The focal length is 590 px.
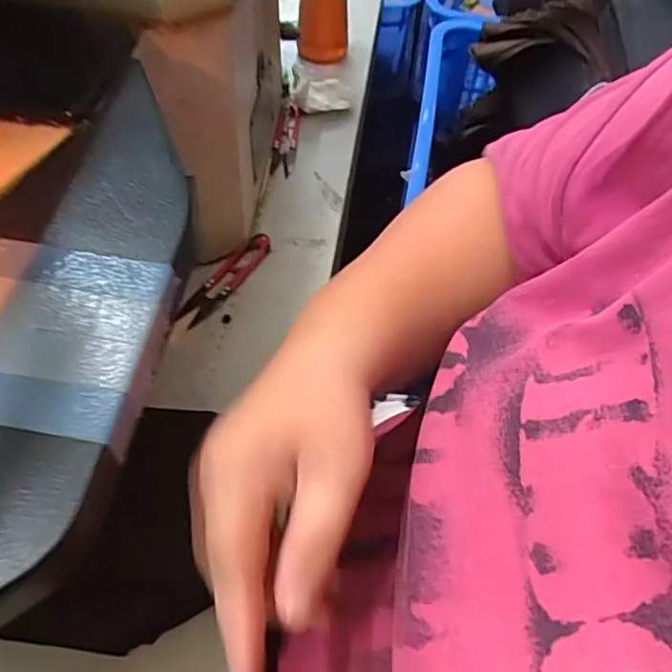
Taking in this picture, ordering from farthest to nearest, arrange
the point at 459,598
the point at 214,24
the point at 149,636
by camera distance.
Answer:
the point at 214,24 > the point at 149,636 > the point at 459,598

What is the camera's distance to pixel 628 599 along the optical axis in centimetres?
18.5

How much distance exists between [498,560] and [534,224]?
168 millimetres

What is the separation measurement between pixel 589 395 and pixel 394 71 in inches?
29.52

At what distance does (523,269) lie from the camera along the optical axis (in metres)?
0.321

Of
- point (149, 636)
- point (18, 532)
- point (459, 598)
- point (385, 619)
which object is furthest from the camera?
point (149, 636)

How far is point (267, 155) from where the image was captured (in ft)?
1.815

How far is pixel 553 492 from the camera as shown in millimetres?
217

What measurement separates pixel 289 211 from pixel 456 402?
30.8 centimetres

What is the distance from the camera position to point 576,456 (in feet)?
0.706

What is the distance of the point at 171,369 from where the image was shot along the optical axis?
41.7cm

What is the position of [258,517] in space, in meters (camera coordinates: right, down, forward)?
(-0.029, 0.068, 0.223)

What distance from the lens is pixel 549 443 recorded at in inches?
8.82

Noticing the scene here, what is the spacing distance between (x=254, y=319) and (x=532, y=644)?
312mm

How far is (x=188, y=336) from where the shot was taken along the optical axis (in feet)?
1.441

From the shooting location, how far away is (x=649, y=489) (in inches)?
7.55

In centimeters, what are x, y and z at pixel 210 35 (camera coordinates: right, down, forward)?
(-7.6, -18.2, 36.0)

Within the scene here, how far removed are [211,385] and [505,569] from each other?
0.258 meters

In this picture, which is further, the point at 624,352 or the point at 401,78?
the point at 401,78

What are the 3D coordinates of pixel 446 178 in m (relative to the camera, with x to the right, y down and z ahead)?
(0.068, -0.098, 0.369)

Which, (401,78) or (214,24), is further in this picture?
(401,78)

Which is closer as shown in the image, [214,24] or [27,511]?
[27,511]

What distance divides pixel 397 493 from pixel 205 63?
0.284m
